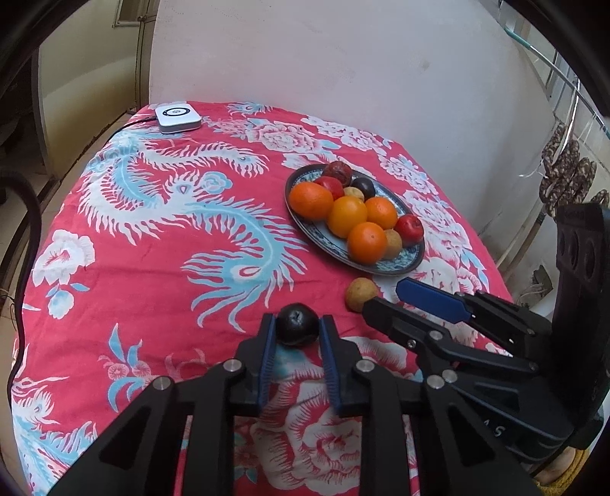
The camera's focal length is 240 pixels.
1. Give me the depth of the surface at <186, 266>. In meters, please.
0.143m
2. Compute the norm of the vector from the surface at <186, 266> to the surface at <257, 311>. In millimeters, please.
56mm
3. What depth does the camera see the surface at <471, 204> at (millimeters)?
698mm
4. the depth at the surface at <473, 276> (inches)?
9.1in
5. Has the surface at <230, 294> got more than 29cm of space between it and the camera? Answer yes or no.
no
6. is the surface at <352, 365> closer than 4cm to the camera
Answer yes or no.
no
